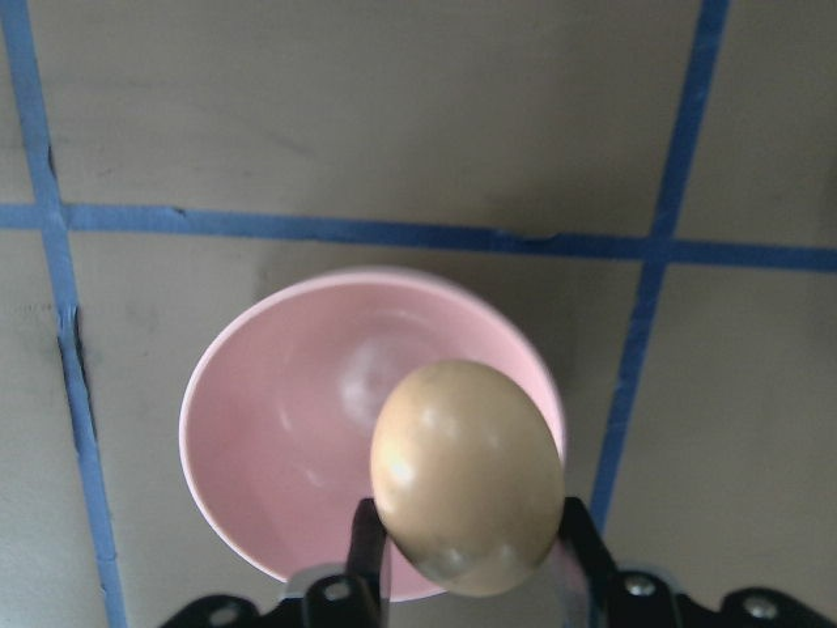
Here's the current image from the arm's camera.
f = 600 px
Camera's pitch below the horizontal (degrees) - 67°
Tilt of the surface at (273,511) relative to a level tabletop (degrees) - 64°
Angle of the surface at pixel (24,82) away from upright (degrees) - 90°
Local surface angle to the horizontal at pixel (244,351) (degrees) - 61°
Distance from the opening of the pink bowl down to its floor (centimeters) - 4.8cm
